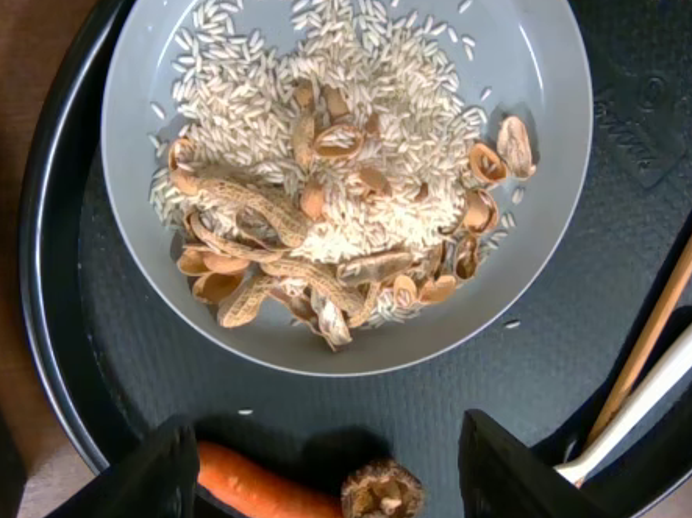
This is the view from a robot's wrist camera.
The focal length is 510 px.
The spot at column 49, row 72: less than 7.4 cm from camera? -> no
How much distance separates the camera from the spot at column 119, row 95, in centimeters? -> That's 17.1 cm.
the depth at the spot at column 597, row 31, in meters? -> Close to 0.211 m.
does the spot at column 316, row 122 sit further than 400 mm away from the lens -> no
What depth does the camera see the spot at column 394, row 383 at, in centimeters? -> It's about 25.4 cm away.
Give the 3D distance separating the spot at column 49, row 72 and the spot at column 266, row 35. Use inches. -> roughly 3.2 in
